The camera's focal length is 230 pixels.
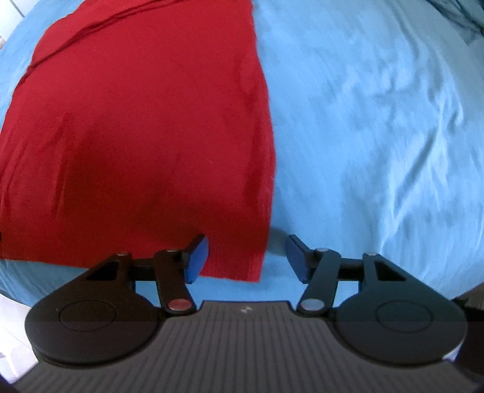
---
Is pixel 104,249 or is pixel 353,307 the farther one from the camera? pixel 104,249
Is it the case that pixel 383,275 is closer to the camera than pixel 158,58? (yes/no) yes
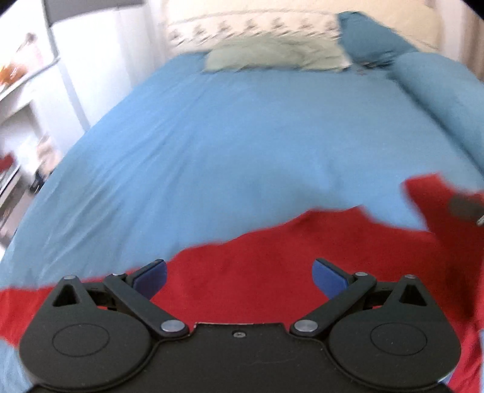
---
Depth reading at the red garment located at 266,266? around 26.4 centimetres
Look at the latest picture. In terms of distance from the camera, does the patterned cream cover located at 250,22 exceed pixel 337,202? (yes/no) yes
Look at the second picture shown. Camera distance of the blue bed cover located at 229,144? around 44.2 centimetres
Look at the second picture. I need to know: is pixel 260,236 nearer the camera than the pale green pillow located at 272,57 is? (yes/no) yes
